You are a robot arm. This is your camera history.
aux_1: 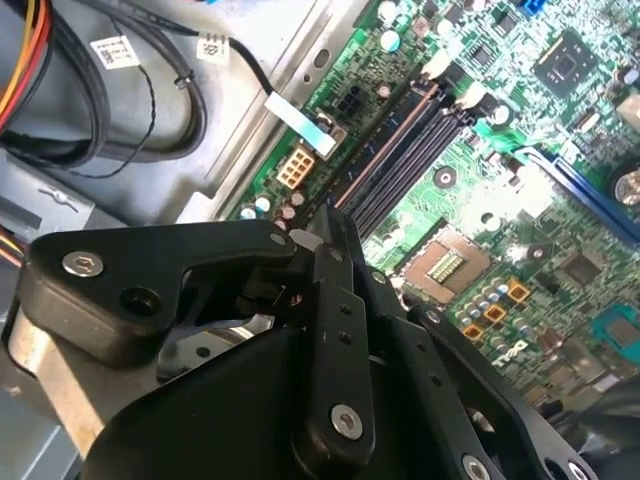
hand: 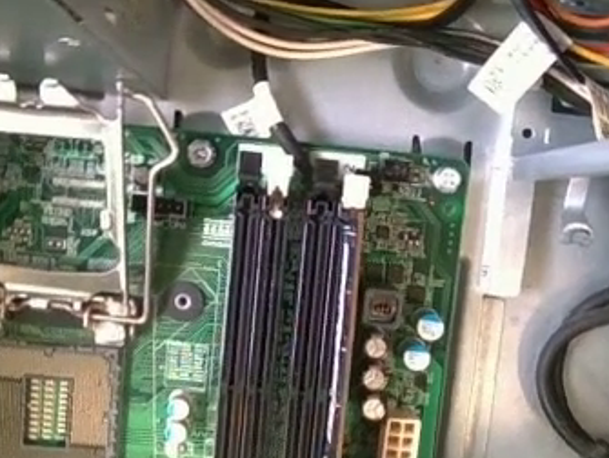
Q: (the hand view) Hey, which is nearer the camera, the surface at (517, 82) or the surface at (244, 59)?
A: The surface at (517, 82).
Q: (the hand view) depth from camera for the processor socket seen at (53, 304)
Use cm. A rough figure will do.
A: ~20cm.
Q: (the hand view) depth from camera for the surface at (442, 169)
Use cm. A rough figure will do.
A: ~21cm.
